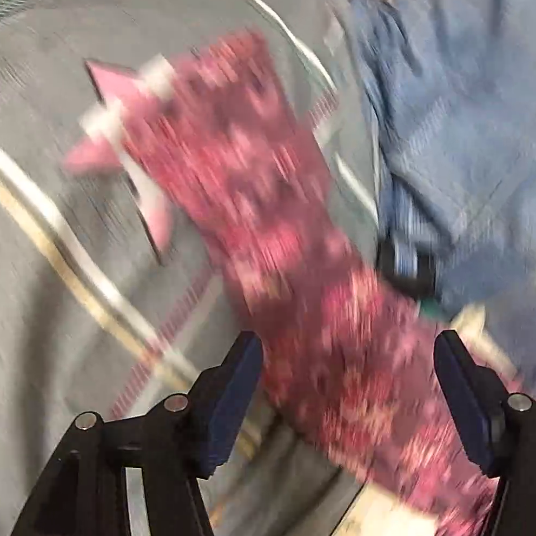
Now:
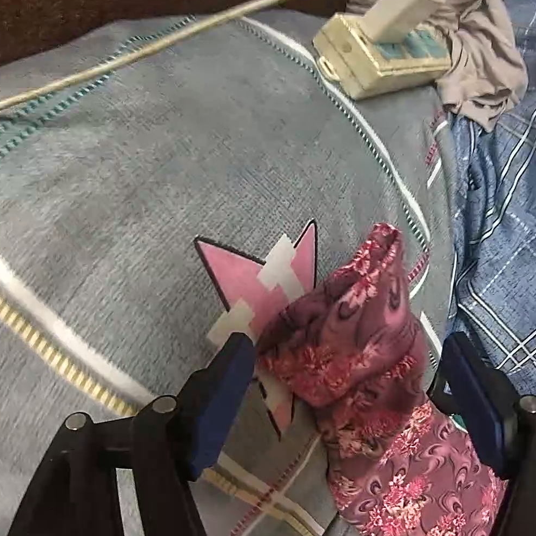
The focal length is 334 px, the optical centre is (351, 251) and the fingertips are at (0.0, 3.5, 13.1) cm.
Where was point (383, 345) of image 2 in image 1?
[256, 136]
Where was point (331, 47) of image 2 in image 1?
out of view
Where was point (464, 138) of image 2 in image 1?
[368, 12]
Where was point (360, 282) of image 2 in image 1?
[215, 64]
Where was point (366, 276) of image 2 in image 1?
[222, 61]
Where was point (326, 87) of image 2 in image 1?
out of view
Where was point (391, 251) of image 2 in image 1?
[255, 48]
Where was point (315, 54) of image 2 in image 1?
out of view
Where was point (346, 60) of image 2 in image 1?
out of view
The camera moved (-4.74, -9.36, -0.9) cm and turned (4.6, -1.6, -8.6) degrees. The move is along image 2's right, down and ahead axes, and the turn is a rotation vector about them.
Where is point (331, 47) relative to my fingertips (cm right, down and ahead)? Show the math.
In image 1: out of view, so can't triangulate
Depth: about 19.3 cm
Right of the camera: about -1.3 cm
Down from the camera: about -13.6 cm
From the fingertips = (right, down, depth) - fingertips = (-1.3, -13.6, 19.3) - (0.0, 3.5, 13.1) = (-1.3, -17.1, 6.2) cm
Between the fingers? no
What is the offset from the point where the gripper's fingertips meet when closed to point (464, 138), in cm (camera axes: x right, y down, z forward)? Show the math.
In image 1: (368, 12)
Lens distortion: too large to triangulate
Depth: about 27.7 cm
Right of the camera: about 10.2 cm
Down from the camera: about -10.2 cm
From the fingertips = (right, down, depth) - fingertips = (10.2, -10.2, 27.7) - (0.0, 3.5, 13.1) = (10.2, -13.7, 14.6) cm
Between the fingers? no
